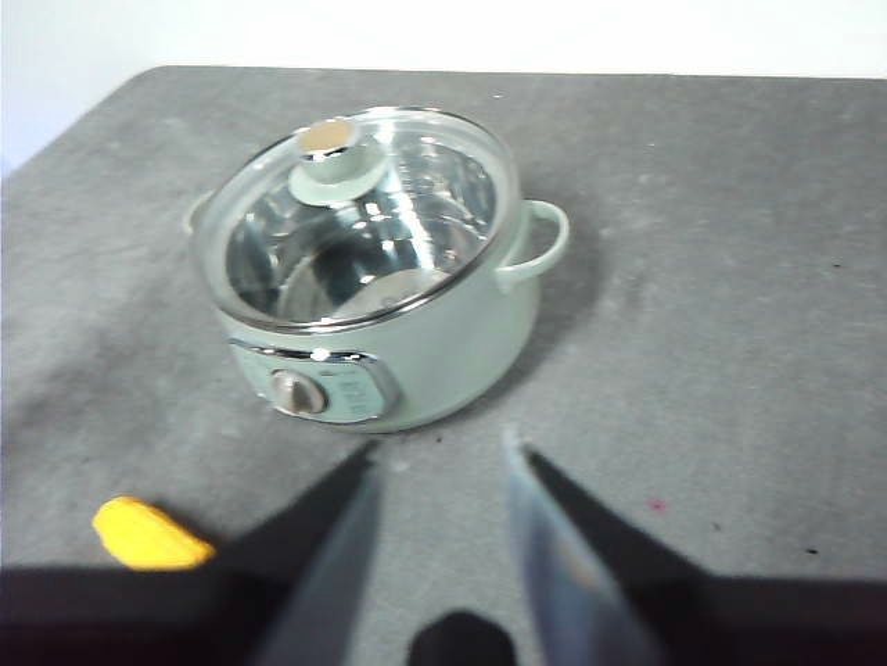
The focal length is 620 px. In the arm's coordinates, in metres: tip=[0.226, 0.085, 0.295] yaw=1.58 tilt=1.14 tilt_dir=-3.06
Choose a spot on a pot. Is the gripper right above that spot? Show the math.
Pot: at (404, 348)
Going straight down, the gripper lands: below the image
Error right in the image ≈ -0.058 m
Error up in the image ≈ 0.188 m
Image right, in the arm's axes = (cos(yaw), sin(yaw)) = (cos(1.58), sin(1.58)) = (-0.009, 1.000)
Image up, in the arm's axes = (-sin(yaw), cos(yaw)) = (-1.000, -0.009)
Move = error right * image right + error up * image up = -0.058 * (-0.009, 1.000) + 0.188 * (-1.000, -0.009) = (-0.187, -0.060) m
New position = tip + move = (0.226, 0.085) + (-0.187, -0.060) = (0.039, 0.025) m
Length of the move = sqrt((-0.187)^2 + (-0.060)^2) = 0.196 m
Lined up (within 0.02 m)? 0.196 >= 0.02, so no
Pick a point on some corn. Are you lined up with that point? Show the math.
Corn: at (144, 534)
Going straight down, the gripper lands: below the image
Error right in the image ≈ -0.255 m
Error up in the image ≈ 0.123 m
Image right, in the arm's axes = (cos(yaw), sin(yaw)) = (cos(1.58), sin(1.58)) = (-0.009, 1.000)
Image up, in the arm's axes = (-sin(yaw), cos(yaw)) = (-1.000, -0.009)
Move = error right * image right + error up * image up = -0.255 * (-0.009, 1.000) + 0.123 * (-1.000, -0.009) = (-0.121, -0.256) m
New position = tip + move = (0.226, 0.085) + (-0.121, -0.256) = (0.105, -0.171) m
Length of the move = sqrt((-0.121)^2 + (-0.256)^2) = 0.283 m
Lined up (within 0.02 m)? 0.283 >= 0.02, so no
